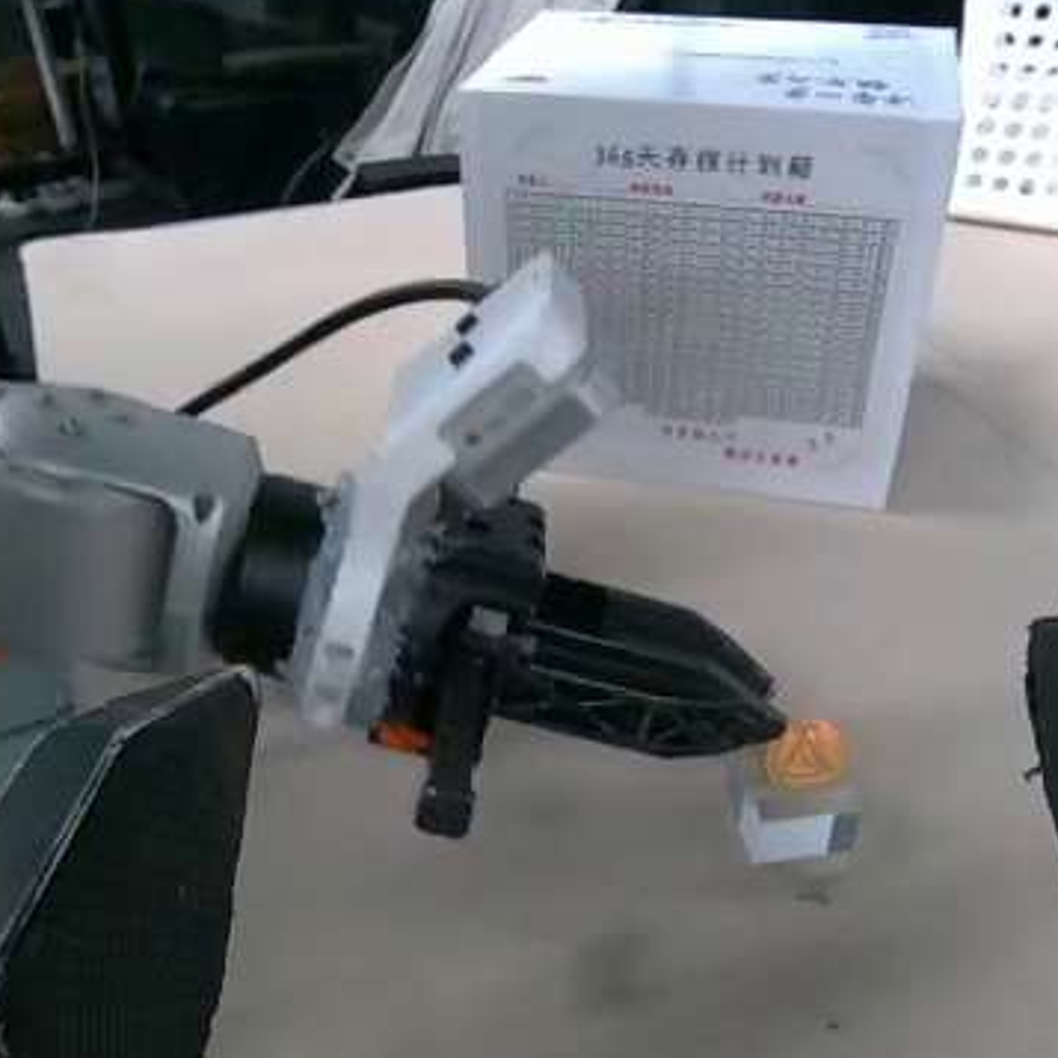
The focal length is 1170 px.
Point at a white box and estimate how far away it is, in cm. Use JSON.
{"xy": [739, 182], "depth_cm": 38.5}
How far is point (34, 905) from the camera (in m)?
0.064
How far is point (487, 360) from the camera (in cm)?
23.0
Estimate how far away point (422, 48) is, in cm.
139.6
